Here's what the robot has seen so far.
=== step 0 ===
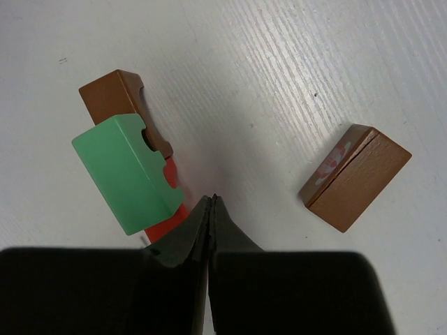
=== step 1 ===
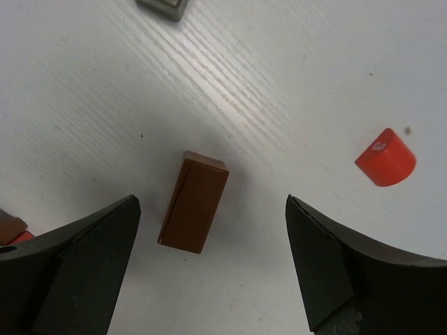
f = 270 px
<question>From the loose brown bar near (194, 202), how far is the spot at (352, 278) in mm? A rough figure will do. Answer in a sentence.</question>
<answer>distance from the loose brown bar near (194, 202) to the spot at (352, 278) is roughly 111 mm</answer>
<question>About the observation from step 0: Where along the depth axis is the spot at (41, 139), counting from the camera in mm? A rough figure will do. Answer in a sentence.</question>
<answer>Seen from the camera, the spot at (41, 139) lies at a depth of 203 mm.</answer>
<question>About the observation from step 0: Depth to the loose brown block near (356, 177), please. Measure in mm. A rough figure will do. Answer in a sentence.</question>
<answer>The camera depth at the loose brown block near (356, 177) is 156 mm.</answer>
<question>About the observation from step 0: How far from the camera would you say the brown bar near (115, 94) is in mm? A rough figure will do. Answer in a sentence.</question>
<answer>From the lens, the brown bar near (115, 94) is about 161 mm away.</answer>
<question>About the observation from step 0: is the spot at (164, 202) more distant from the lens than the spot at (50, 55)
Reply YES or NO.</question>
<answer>NO</answer>
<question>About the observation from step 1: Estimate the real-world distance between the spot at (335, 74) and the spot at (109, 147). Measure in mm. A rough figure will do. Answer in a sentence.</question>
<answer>The straight-line distance between the spot at (335, 74) and the spot at (109, 147) is 166 mm.</answer>
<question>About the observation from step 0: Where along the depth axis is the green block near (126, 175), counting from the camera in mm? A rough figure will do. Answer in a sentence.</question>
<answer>The z-distance from the camera to the green block near (126, 175) is 139 mm.</answer>
